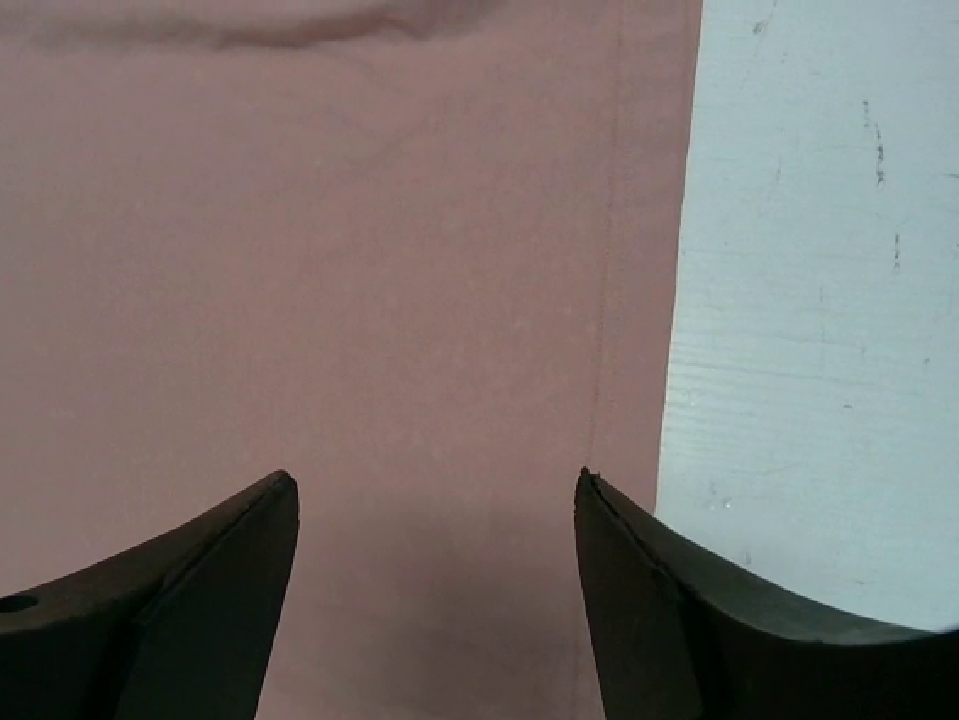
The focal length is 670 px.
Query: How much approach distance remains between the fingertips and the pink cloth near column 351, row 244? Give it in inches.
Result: 5.1 inches
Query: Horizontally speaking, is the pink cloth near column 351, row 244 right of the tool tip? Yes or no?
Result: no
